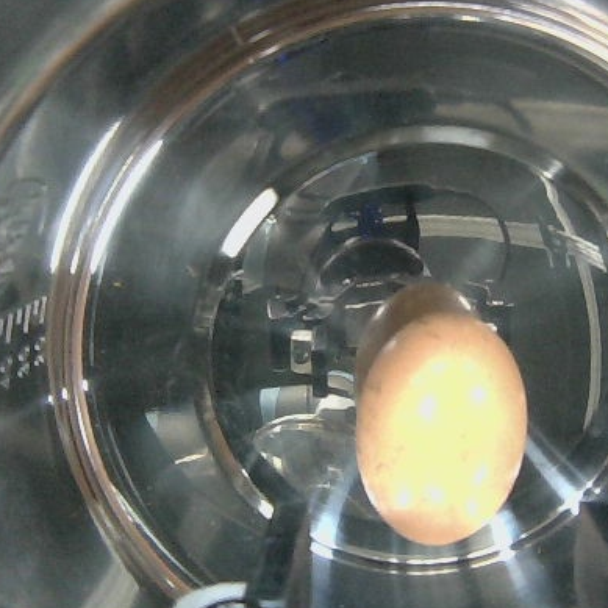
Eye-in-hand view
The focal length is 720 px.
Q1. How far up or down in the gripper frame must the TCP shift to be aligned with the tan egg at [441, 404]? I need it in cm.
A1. Up by 3.2 centimeters.

